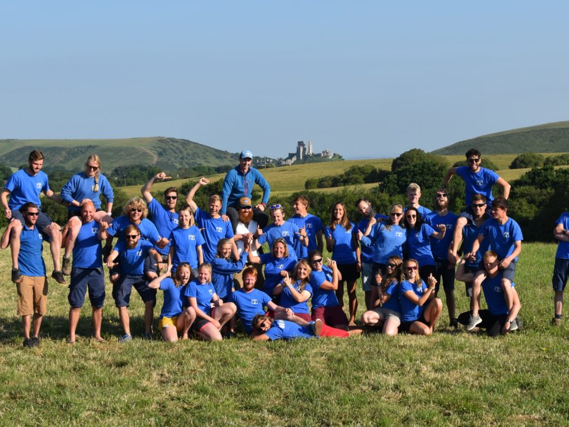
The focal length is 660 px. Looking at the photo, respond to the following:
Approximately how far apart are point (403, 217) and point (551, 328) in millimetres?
2788

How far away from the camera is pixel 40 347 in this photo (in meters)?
9.53

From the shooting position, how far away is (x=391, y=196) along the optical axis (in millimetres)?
57720

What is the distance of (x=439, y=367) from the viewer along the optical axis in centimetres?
800

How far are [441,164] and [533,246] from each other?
1720 inches

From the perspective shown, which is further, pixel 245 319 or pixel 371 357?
pixel 245 319

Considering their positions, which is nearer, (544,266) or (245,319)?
(245,319)

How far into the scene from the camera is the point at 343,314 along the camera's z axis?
10207 millimetres

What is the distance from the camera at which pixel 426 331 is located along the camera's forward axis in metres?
9.59

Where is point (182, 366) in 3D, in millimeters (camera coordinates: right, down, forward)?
(-1275, 1906, 8206)

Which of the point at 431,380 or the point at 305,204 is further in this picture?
the point at 305,204

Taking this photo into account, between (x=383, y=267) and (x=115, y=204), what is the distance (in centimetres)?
5765

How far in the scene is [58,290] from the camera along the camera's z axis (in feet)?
53.1

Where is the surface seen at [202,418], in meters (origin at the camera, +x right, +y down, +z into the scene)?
(-0.83, 2.06, 6.61)

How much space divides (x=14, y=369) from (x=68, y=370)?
69cm

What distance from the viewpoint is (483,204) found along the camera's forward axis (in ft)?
32.9

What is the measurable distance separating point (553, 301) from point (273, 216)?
6120mm

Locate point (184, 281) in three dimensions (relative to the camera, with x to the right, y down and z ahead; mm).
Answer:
(-1478, 998, 9748)

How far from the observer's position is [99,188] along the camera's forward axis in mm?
10722

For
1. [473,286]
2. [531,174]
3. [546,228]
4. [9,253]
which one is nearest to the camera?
[473,286]

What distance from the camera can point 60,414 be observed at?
22.0 ft

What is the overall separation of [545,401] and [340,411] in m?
2.18

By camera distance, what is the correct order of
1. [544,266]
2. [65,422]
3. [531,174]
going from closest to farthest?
1. [65,422]
2. [544,266]
3. [531,174]
